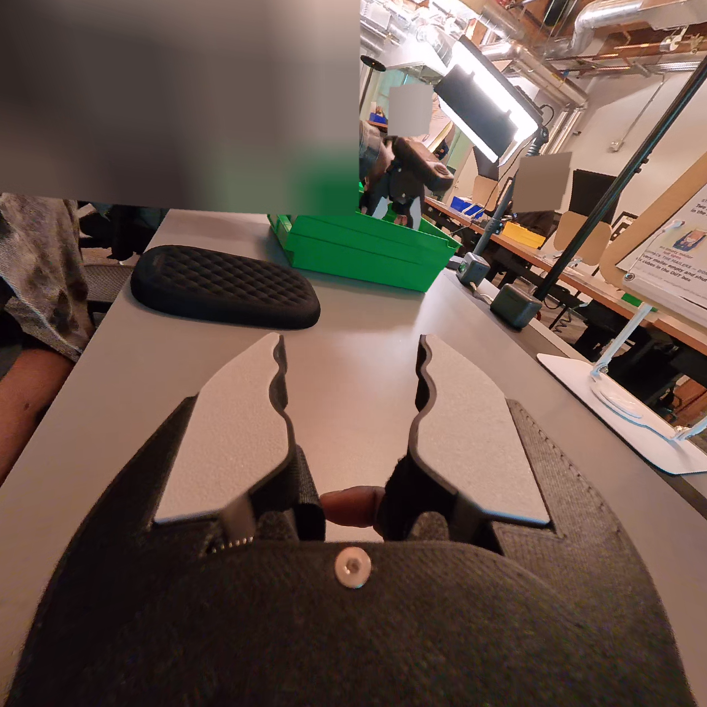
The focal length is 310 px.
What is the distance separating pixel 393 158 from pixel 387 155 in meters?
0.023

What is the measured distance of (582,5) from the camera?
3946mm

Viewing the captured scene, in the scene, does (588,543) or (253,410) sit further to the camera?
(253,410)

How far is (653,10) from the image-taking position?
103.30 inches

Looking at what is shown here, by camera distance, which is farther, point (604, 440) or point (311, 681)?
point (604, 440)

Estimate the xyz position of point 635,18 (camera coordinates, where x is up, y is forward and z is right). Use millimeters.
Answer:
(3057, 2800, 2560)

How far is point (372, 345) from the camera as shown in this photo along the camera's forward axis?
361mm

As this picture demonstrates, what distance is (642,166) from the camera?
3898 millimetres

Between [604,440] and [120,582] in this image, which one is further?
[604,440]

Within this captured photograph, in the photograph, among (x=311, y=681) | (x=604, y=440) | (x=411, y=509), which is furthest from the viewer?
(x=604, y=440)

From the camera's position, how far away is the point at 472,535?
6.4cm

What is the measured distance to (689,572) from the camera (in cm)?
25.1

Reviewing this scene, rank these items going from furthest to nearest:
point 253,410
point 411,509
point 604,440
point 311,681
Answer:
point 604,440, point 411,509, point 253,410, point 311,681

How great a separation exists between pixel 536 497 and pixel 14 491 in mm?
213

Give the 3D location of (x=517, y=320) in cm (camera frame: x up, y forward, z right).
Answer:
(6.7, 59.3, 31.7)

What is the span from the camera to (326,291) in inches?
17.06

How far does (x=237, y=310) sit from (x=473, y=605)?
0.291 m

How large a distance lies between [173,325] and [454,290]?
55.8 centimetres

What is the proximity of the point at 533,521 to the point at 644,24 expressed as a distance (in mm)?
5602

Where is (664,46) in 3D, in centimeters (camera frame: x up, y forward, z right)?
(298.4, 298.2, 300.3)

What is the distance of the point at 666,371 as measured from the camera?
5.166 feet

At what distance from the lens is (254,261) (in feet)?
1.233

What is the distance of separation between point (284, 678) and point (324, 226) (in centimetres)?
43.7
